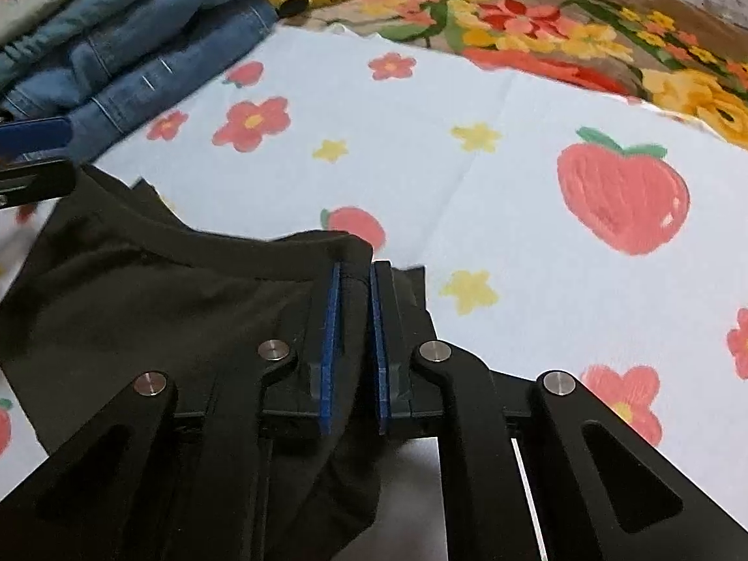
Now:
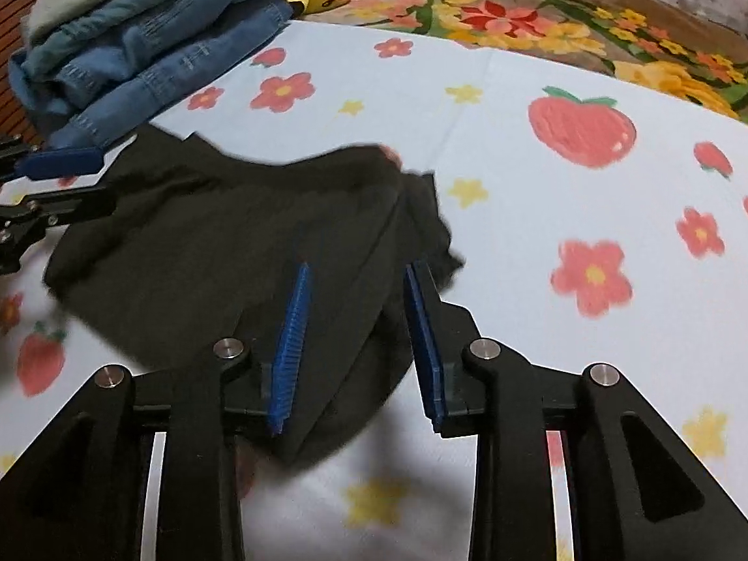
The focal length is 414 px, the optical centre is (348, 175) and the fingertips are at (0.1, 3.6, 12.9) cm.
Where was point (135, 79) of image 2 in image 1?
[88, 104]
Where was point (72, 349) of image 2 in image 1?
[17, 424]
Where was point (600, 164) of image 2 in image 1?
[645, 249]
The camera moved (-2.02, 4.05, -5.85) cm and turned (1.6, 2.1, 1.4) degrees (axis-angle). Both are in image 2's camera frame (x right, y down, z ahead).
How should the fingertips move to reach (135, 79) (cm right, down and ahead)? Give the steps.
In image 1: (88, 104)
Lens distortion: too large to triangulate
Depth ≈ 29.9 cm
Right of the camera ≈ -17.4 cm
Down from the camera ≈ -7.8 cm
Offset = (right, down, depth) − fingertips = (-17.4, -7.8, 29.9) − (0.1, 3.6, 12.9) = (-17.5, -11.4, 17.0) cm
Would the fingertips close on that exact spot? no
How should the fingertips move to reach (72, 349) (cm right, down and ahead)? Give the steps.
In image 1: (17, 424)
Lens distortion: too large to triangulate
Depth ≈ 17.5 cm
Right of the camera ≈ -15.2 cm
Down from the camera ≈ 9.6 cm
Offset = (right, down, depth) − fingertips = (-15.2, 9.6, 17.5) − (0.1, 3.6, 12.9) = (-15.3, 6.0, 4.6) cm
Would the fingertips close on that exact spot? no
